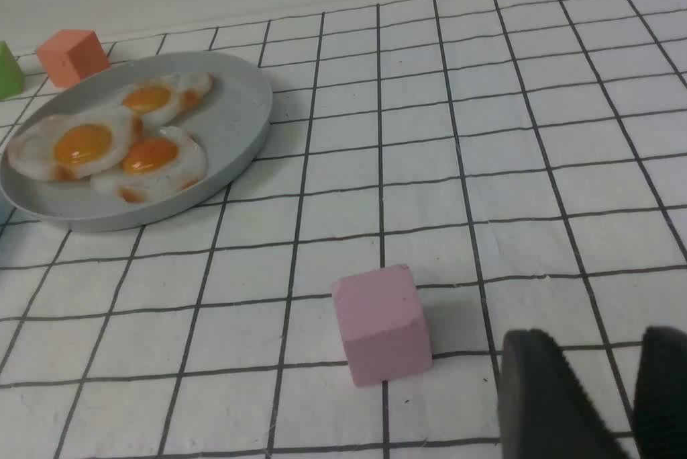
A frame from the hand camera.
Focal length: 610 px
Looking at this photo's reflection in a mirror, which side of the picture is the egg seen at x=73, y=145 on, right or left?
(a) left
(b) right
b
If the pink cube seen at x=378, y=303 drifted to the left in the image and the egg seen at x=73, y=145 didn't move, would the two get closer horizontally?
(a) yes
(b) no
a
